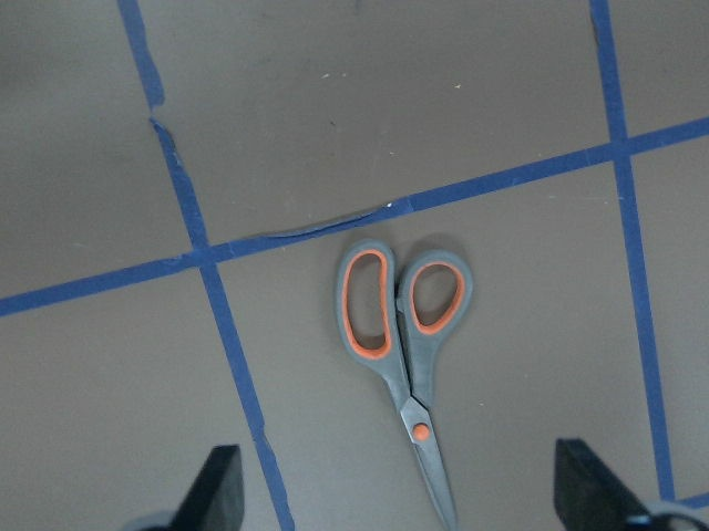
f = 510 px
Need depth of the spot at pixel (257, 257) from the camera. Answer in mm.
Somewhere near 287 mm.
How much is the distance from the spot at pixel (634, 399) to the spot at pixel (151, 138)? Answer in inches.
Just about 12.6 in.
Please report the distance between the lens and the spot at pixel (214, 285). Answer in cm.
Looks like 28.9 cm.
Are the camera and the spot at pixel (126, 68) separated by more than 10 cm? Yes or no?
yes
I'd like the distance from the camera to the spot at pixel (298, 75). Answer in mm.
Looks like 271 mm.
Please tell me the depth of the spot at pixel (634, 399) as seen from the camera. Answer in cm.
31.3 cm.
